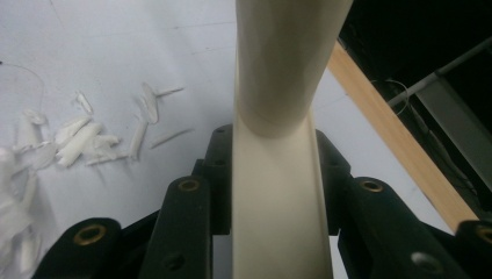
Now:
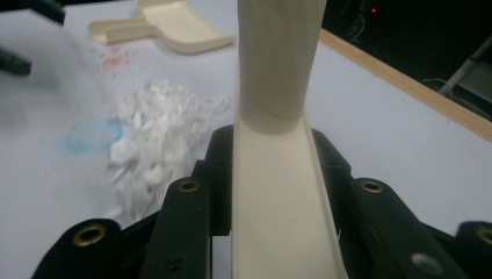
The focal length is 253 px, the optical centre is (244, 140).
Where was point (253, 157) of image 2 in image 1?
moved
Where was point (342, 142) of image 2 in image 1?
hidden
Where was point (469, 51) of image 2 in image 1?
[437, 64]
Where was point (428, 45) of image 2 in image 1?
[405, 45]
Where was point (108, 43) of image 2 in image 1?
out of view
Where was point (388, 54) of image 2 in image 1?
[365, 40]
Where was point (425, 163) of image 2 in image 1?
hidden
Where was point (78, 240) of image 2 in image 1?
on the gripper
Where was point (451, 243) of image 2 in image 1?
on the gripper
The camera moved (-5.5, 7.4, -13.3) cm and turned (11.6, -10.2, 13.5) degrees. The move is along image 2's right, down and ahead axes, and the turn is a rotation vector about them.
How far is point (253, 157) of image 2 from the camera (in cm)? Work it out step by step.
In image 1: it moved, so can't triangulate
Depth ≈ 8.5 cm
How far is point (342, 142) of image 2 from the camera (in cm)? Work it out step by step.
In image 1: hidden, so can't triangulate
Depth ≈ 28.4 cm
